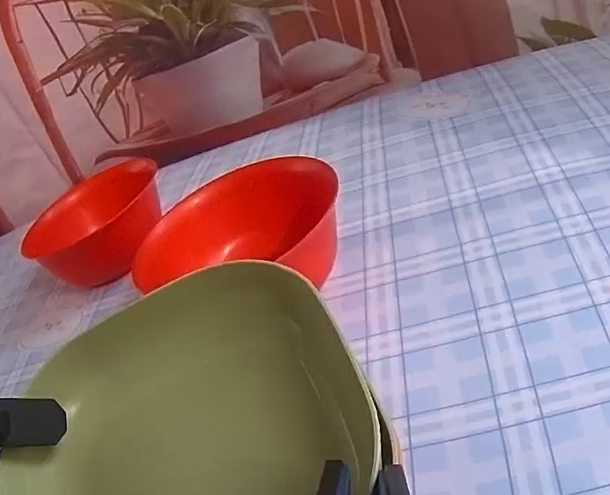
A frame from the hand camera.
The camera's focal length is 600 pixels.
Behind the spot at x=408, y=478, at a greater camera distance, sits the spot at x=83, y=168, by 0.51 metres.
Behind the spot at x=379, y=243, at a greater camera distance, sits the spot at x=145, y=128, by 0.34 metres.
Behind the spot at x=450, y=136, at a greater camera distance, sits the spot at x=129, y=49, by 0.21 metres.
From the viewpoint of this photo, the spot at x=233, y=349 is 0.21 metres away.
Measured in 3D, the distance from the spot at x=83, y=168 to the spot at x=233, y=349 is 0.58 metres.
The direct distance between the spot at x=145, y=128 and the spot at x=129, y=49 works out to 0.10 metres.
